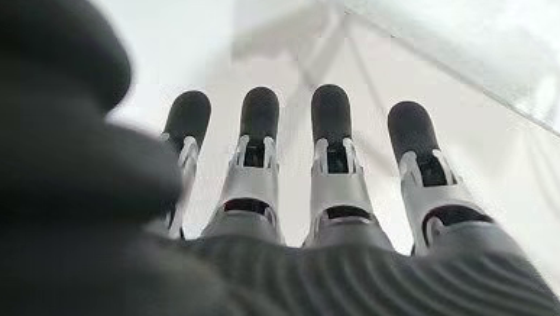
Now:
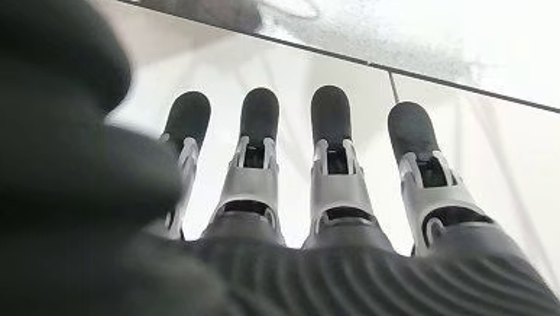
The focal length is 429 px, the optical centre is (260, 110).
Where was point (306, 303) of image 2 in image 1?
on the gripper
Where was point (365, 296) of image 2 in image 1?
on the gripper
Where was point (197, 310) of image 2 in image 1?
on the gripper
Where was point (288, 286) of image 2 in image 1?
on the gripper
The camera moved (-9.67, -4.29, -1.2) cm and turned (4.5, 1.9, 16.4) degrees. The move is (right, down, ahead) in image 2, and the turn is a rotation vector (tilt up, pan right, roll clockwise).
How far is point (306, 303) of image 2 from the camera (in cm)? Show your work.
In image 1: it moves with the camera, so can't triangulate
Estimated depth ≈ 6.5 cm
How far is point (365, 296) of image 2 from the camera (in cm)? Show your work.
In image 1: it moves with the camera, so can't triangulate
Estimated depth ≈ 6.6 cm
